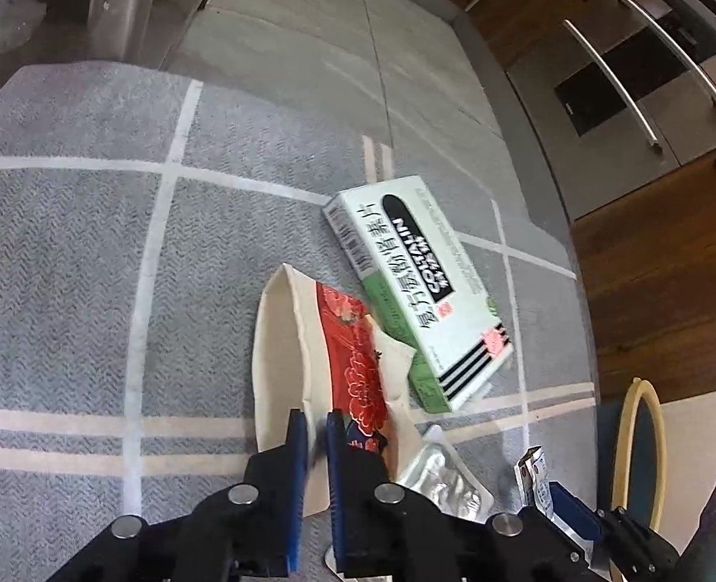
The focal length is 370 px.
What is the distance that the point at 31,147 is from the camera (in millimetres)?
116

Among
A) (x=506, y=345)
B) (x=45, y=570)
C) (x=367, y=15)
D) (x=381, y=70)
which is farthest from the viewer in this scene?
(x=367, y=15)

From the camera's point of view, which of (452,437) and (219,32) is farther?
(219,32)

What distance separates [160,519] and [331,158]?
0.20 meters

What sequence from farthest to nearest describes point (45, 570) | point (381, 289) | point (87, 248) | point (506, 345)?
1. point (506, 345)
2. point (381, 289)
3. point (87, 248)
4. point (45, 570)

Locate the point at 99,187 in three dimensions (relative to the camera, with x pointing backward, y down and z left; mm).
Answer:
(-132, -50, 112)

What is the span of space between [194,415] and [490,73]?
1.32m

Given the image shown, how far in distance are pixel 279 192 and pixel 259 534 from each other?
161mm

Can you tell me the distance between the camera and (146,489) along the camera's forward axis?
0.346ft

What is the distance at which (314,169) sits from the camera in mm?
203

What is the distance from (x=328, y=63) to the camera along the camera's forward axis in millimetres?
654

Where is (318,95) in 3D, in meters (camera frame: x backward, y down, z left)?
(-0.596, -0.350, 0.060)

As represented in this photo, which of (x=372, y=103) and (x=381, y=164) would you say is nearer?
(x=381, y=164)

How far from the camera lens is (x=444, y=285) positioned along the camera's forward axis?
0.20 meters

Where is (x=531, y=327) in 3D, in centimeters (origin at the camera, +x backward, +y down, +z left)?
(-27.5, 2.6, -13.9)

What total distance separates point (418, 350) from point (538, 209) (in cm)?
82.6

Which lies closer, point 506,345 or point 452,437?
point 452,437

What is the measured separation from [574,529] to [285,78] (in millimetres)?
709

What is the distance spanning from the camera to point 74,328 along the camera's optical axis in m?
0.11

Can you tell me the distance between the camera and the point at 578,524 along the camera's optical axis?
18.2cm

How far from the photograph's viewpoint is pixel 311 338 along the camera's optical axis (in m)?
0.14

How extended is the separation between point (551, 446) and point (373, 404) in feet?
0.65

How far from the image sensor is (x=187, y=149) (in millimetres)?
163
